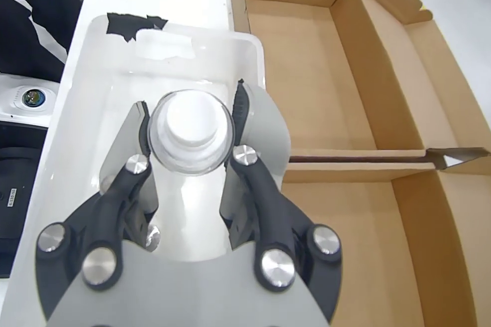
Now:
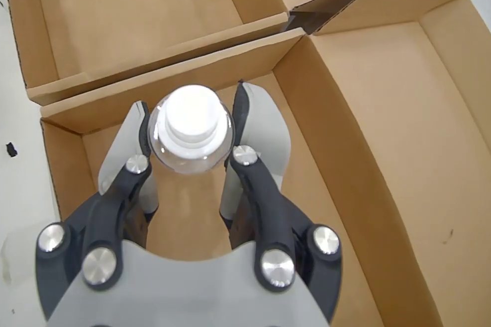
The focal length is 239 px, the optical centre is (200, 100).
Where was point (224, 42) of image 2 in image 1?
[385, 157]
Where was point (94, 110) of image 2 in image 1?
[296, 174]
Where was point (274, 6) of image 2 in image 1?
[413, 142]
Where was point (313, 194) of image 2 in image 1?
[406, 283]
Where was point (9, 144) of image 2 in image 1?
hidden
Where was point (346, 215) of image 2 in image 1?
[427, 306]
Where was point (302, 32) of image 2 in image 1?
[432, 167]
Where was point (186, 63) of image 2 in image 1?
[364, 165]
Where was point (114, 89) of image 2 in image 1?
[321, 167]
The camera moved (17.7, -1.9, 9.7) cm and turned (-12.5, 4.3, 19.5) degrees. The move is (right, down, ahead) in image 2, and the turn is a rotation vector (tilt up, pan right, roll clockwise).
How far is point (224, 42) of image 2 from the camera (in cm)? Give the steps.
In image 1: (385, 157)
Lens distortion: too large to triangulate
Depth by eye ≈ 18.4 cm
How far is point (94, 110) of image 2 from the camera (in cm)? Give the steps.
In image 1: (296, 174)
Lens distortion: small
With the camera's turn undone = (296, 174) rotated by (12.5, -4.3, -19.5) degrees = (283, 88)
Parallax in x = 283 - 94 = 189 px
Pixels from centre = 283 - 200 = 83 px
Depth = (focal length * move right - pixels from centre * move ahead) / parallax = (239 * 17.7 - 83 * 9.7) / 189 = (4230.3 - 805.1) / 189 = 3425.2 / 189 = 18.1 cm
